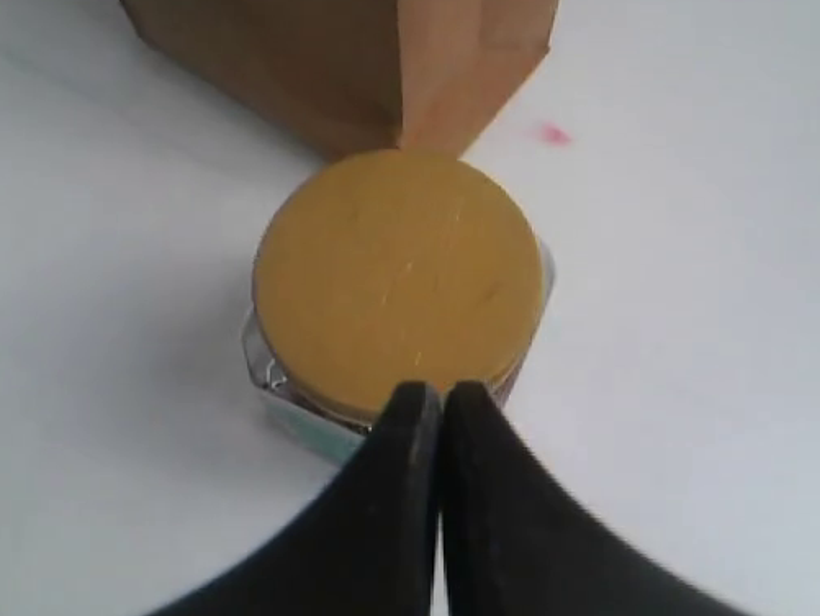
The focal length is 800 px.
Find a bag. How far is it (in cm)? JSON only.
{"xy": [370, 20], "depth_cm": 30.7}
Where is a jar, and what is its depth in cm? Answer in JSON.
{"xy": [400, 269], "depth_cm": 25.7}
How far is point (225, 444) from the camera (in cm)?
39.2
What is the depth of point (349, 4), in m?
0.305
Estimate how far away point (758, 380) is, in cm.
40.7
